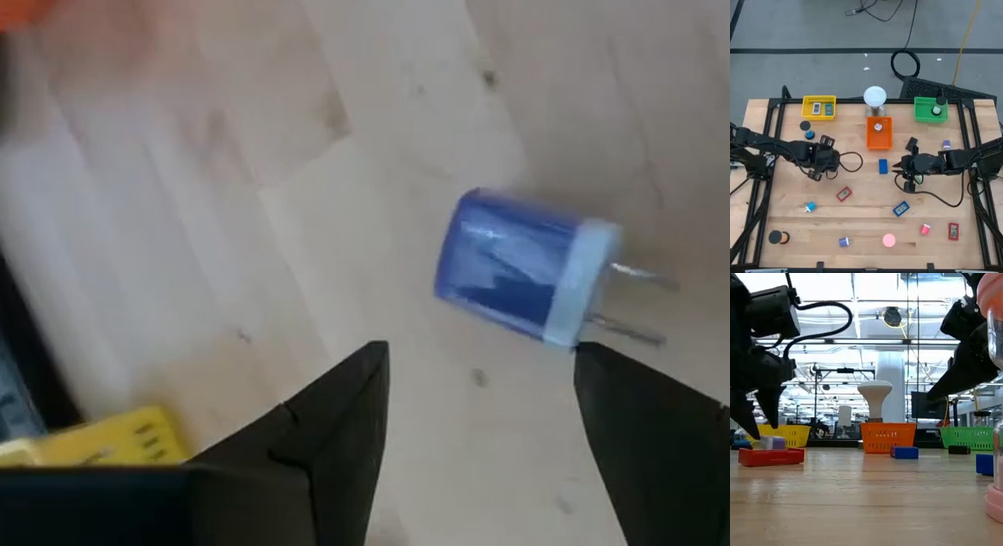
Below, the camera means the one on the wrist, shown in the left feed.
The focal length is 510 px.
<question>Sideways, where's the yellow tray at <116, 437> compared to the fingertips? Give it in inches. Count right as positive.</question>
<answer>-5.9</answer>
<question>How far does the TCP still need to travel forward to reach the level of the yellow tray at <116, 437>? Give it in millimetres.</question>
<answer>86</answer>
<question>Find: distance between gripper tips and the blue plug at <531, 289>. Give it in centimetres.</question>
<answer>2.0</answer>
